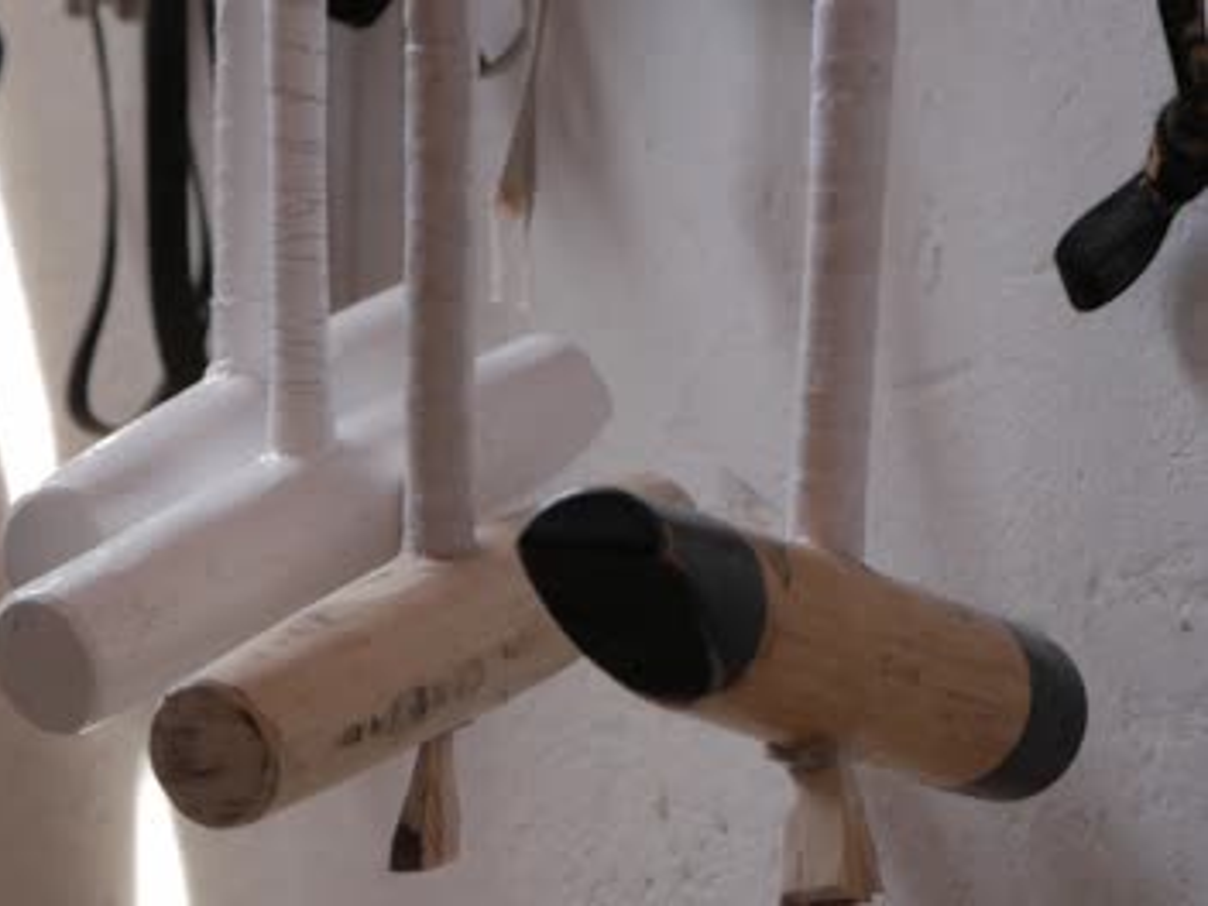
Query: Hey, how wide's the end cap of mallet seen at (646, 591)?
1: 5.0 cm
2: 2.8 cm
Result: 1
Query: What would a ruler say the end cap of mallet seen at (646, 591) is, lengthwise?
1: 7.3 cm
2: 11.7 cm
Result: 1
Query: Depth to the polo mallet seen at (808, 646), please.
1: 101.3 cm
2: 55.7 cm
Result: 1
